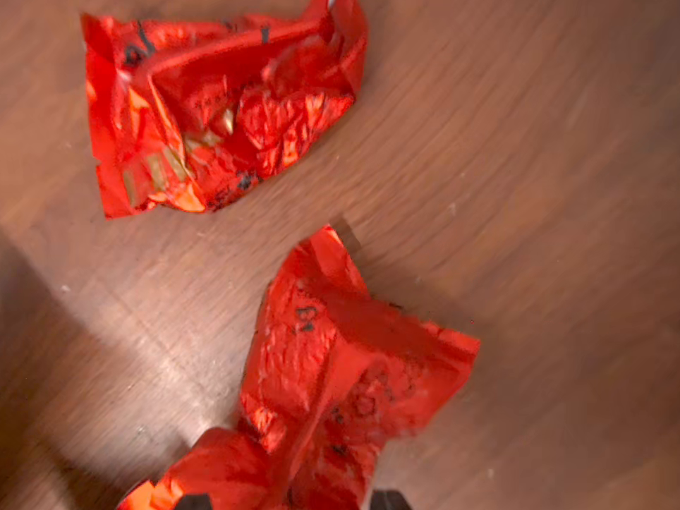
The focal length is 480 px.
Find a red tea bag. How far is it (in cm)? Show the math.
Location: (214, 99)
Endpoints: (90, 130), (365, 47)
Span in pixels = sqrt((365 - 90)**2 + (130 - 47)**2) = 287 px
Physical span ~ 7.7 cm
Distance = focal length * physical span / span in pixels = 480 * 7.7 / 287 = 12.9 cm
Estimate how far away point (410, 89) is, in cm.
13.0
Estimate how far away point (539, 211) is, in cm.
12.8
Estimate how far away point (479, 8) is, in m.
0.127
